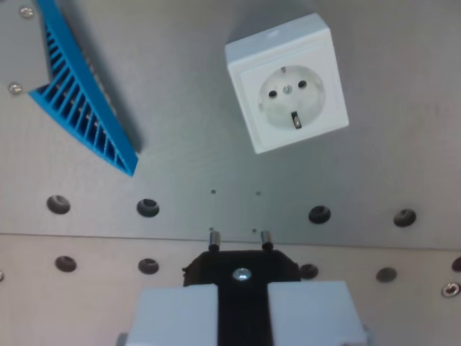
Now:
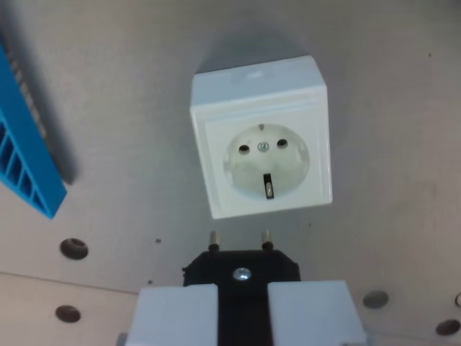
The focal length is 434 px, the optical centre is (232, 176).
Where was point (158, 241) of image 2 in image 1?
[213, 191]
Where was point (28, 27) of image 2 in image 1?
[94, 29]
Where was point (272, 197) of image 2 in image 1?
[300, 127]
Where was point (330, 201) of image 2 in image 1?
[347, 123]
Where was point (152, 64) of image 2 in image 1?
[191, 42]
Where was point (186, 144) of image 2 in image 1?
[225, 104]
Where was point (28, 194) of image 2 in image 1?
[112, 159]
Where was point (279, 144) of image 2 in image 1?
[300, 86]
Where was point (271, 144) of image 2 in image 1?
[294, 86]
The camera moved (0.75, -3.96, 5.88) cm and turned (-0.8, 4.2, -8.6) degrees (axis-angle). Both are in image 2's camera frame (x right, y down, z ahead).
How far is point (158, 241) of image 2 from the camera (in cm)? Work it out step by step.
Same point in image 1: (213, 191)
Lens distortion: small
Without the rotation = (213, 191) rotated by (0.8, -4.2, 8.6) degrees = (180, 180)
Disparity in y = 180 − 241 = -61 px
Pixels from centre = 180 − 176 = 4 px
Depth = (focal length × move down − pixels from centre × move ahead) / disparity = (434 × (-3.96) − 4 × 5.88) / (-61) = (-1718.64 − 23.52) / (-61) = -1742.16 / (-61) = 28.6 cm
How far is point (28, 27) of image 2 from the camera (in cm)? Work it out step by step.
Same point in image 1: (94, 29)
Lens distortion: small
Without the rotation = (94, 29) rotated by (0.8, -4.2, 8.6) degrees = (82, -4)
Disparity in x = 82 − 28 = 54 px
Pixels from centre = 82 − 232 = -150 px
Depth = (focal length × move right − pixels from centre × move ahead) / disparity = (434 × 0.75 − (-150) × 5.88) / 54 = (325.5 − (-882)) / 54 = 1207.5 / 54 = 22.4 cm
